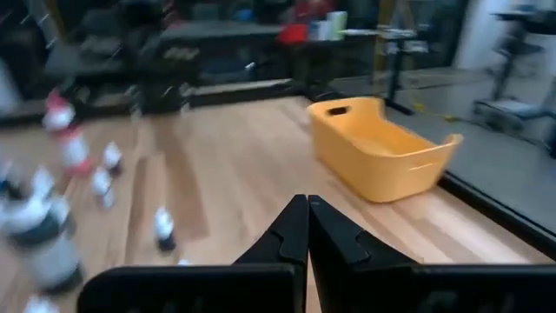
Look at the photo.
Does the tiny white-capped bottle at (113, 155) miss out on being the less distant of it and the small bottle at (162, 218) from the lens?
Yes.
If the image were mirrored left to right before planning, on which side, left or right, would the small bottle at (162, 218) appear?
Right.
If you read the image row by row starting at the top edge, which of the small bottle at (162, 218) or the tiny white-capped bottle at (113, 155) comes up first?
The tiny white-capped bottle.
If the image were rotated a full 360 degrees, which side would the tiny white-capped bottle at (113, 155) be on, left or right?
Left.
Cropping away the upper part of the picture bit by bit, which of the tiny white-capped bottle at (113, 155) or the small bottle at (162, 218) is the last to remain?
The small bottle.
